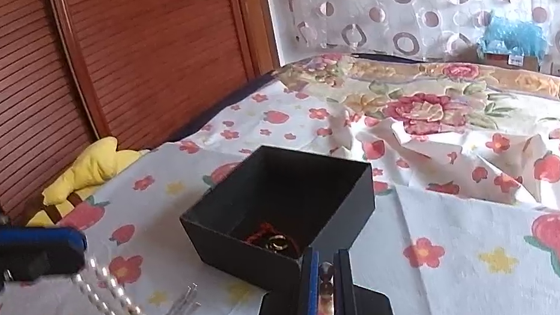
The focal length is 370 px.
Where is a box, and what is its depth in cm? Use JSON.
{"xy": [315, 199], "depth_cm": 37.2}
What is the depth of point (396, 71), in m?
1.383
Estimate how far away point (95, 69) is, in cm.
84.2
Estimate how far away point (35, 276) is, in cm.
12.2
